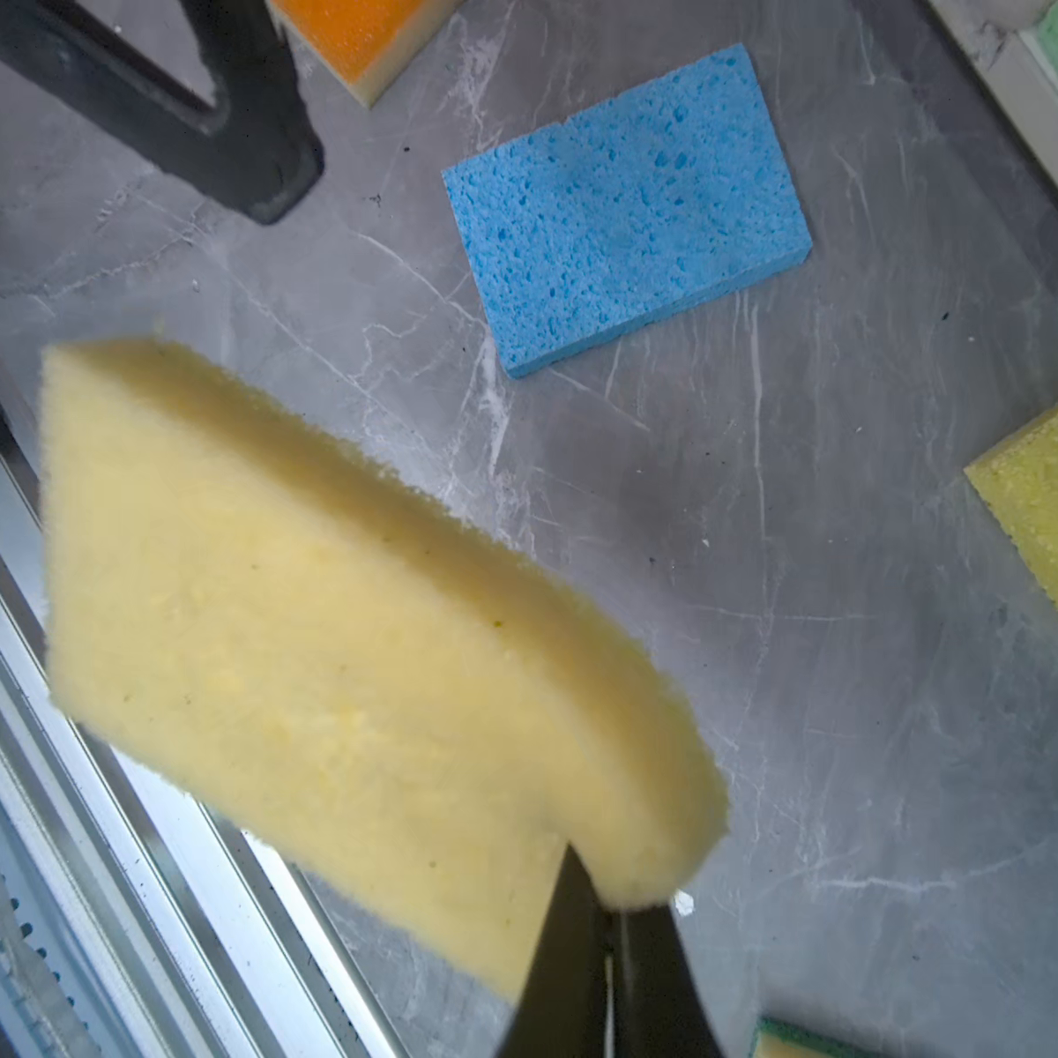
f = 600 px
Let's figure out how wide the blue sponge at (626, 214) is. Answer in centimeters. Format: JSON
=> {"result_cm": 7.7}
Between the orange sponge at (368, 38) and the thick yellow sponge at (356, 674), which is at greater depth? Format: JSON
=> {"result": "orange sponge"}
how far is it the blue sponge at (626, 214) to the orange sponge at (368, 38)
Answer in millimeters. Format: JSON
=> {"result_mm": 113}
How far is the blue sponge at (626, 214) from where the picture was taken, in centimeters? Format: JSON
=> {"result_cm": 21.6}
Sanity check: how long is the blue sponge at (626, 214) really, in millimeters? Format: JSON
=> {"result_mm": 119}
